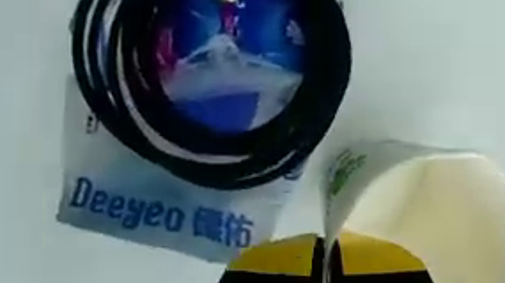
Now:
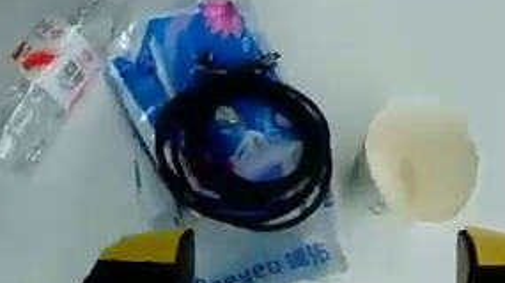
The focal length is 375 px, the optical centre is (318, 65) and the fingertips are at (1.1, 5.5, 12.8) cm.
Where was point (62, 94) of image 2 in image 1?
out of view
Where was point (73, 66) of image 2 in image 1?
out of view
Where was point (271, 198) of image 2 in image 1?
[213, 136]
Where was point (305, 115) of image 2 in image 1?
[329, 42]
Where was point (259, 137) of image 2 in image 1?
[234, 48]
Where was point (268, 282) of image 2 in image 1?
[157, 237]
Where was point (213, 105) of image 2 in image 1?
out of view
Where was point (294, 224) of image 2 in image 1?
[233, 183]
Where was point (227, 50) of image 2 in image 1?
out of view
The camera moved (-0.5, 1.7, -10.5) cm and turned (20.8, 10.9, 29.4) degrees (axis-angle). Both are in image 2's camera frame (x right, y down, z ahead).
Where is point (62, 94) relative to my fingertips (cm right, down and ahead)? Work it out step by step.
Same point in image 1: out of view, so can't triangulate
Depth ≈ 22.4 cm
Right of the camera ≈ -18.4 cm
Down from the camera ≈ 2.1 cm
From the fingertips = (right, down, depth) - fingertips = (-18.4, 2.1, 22.4) - (1.1, 5.5, 12.8) = (-19.5, -3.4, 9.6) cm
Is that point where the fingertips would close? no
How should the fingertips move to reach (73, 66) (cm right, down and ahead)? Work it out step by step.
Same point in image 1: out of view, so can't triangulate
Depth ≈ 22.7 cm
Right of the camera ≈ -17.5 cm
Down from the camera ≈ 0.0 cm
From the fingertips = (right, down, depth) - fingertips = (-17.5, 0.0, 22.7) - (1.1, 5.5, 12.8) = (-18.6, -5.5, 9.9) cm
Is that point where the fingertips would close? no
